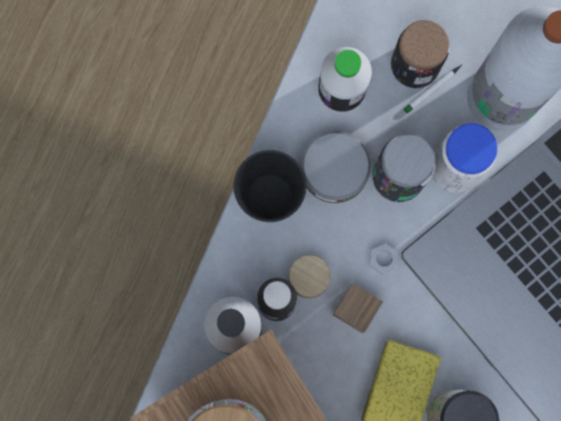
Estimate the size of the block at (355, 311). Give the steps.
Physical size ≈ 4.4 cm
Edges: (348, 325), (367, 292)
Size in the image = sqrt((367 - 348)^2 + (325 - 292)^2) = 38 px
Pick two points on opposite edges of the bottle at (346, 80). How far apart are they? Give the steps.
Physical size ≈ 5.7 cm
Edges: (320, 74), (367, 86)
Size in the image = sqrt((367 - 320)^2 + (86 - 74)^2) = 49 px
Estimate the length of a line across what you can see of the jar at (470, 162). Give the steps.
Physical size ≈ 6.0 cm
Edges: (443, 142), (485, 174)
Size in the image = sqrt((485 - 443)^2 + (174 - 142)^2) = 53 px
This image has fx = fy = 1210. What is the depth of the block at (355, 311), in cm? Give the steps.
Distance from the camera = focal length * physical size / size in the image = 1210 * 4.4 / 38 = 140.1 cm
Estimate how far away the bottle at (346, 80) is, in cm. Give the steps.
Distance from the camera = focal length * physical size / size in the image = 1210 * 5.7 / 49 = 140.8 cm
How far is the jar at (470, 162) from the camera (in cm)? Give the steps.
Distance from the camera = focal length * physical size / size in the image = 1210 * 6.0 / 53 = 137.0 cm
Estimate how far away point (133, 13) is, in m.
2.255
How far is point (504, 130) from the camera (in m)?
1.495
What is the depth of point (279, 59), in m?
2.244
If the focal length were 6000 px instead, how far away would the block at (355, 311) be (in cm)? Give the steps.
Distance from the camera = focal length * physical size / size in the image = 6000 * 4.4 / 38 = 694.7 cm
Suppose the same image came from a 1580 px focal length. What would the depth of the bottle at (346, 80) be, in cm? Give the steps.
Distance from the camera = focal length * physical size / size in the image = 1580 * 5.7 / 49 = 183.8 cm
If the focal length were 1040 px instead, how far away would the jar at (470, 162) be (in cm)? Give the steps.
Distance from the camera = focal length * physical size / size in the image = 1040 * 6.0 / 53 = 117.7 cm
